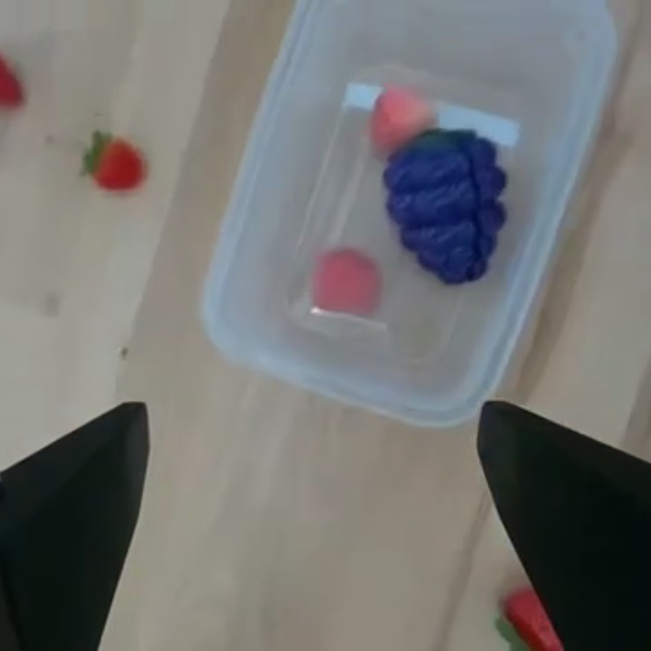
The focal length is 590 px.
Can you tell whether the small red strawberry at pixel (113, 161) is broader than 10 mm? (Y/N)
Y.
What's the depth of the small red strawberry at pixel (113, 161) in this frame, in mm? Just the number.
299
